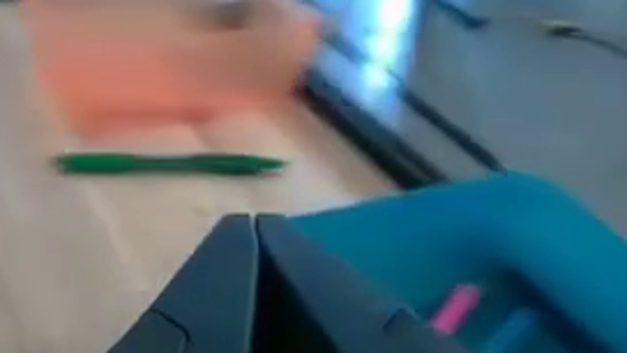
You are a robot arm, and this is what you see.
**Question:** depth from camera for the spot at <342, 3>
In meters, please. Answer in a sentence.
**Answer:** That's 3.25 metres.

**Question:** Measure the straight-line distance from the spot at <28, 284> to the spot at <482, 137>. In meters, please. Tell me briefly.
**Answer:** Just about 2.19 metres.

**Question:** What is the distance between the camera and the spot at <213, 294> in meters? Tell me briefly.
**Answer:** 0.08 metres, roughly.

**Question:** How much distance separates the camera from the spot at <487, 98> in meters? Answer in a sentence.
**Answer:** It's roughly 2.68 metres from the lens.

